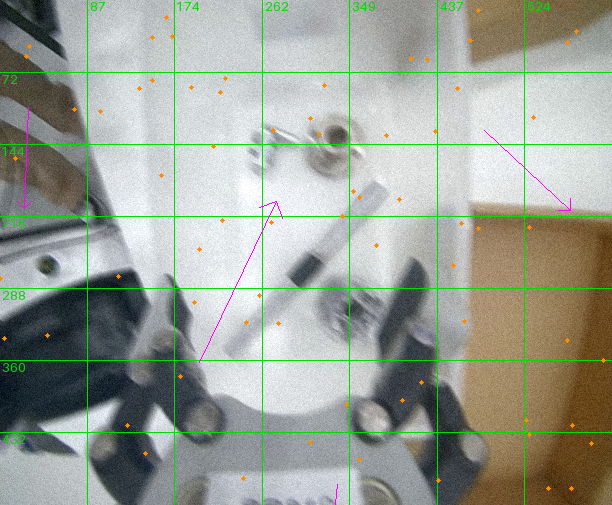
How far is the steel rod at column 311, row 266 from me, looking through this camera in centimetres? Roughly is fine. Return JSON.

{"result_cm": 22}

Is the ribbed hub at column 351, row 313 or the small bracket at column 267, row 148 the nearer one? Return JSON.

{"result": "ribbed hub"}

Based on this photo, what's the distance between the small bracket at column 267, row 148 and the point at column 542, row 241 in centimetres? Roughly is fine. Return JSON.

{"result_cm": 30}

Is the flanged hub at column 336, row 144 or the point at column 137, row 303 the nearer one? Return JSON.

{"result": "flanged hub at column 336, row 144"}

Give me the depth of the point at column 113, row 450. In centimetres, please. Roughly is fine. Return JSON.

{"result_cm": 6}

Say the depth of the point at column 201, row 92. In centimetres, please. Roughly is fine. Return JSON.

{"result_cm": 23}

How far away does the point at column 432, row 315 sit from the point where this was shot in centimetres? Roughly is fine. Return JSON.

{"result_cm": 8}

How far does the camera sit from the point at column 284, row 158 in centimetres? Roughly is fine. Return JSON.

{"result_cm": 23}

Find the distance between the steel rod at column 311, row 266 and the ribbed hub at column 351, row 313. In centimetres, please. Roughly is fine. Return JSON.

{"result_cm": 6}

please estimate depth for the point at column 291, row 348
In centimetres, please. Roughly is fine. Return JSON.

{"result_cm": 25}

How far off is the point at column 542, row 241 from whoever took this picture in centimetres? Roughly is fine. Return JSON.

{"result_cm": 22}

